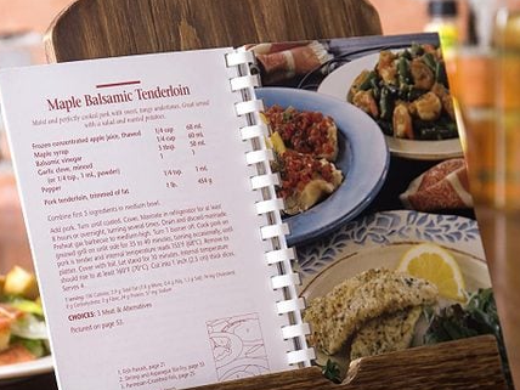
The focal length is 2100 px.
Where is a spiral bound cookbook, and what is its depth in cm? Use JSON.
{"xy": [252, 258], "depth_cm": 112.4}
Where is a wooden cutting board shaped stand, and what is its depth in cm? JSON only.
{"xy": [235, 17], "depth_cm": 119.4}
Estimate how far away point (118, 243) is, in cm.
109.0
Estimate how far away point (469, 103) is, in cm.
225.3
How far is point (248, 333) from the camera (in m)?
1.11
